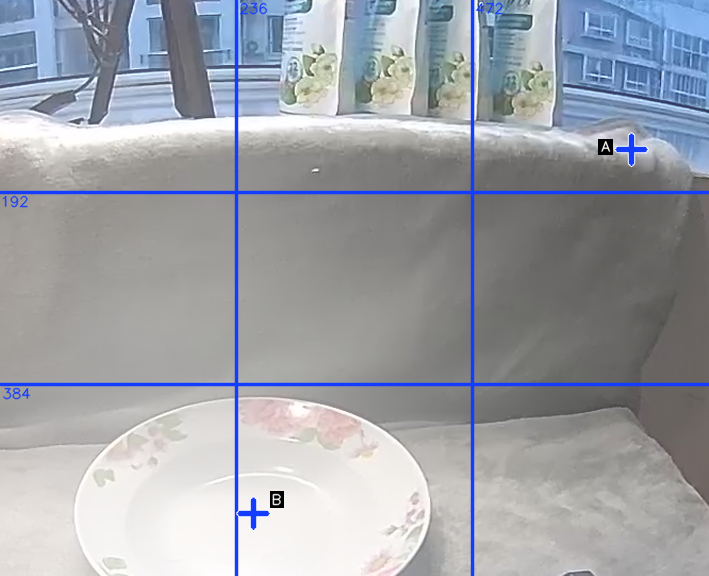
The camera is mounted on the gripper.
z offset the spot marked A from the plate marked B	80 mm.
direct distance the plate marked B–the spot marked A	338 mm.
